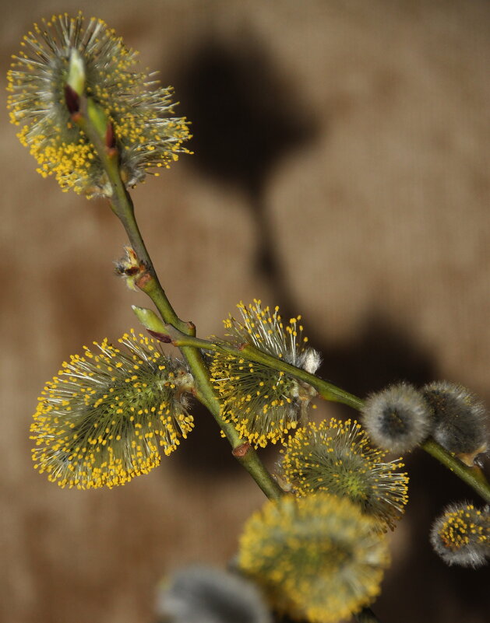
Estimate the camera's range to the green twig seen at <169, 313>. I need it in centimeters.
Approx. 17.8 centimeters.
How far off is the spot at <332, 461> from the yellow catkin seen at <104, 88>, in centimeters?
Approx. 7.8 centimeters.
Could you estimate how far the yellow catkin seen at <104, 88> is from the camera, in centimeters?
Approx. 17.4 centimeters.
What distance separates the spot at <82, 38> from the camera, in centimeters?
Approx. 17.9 centimeters.
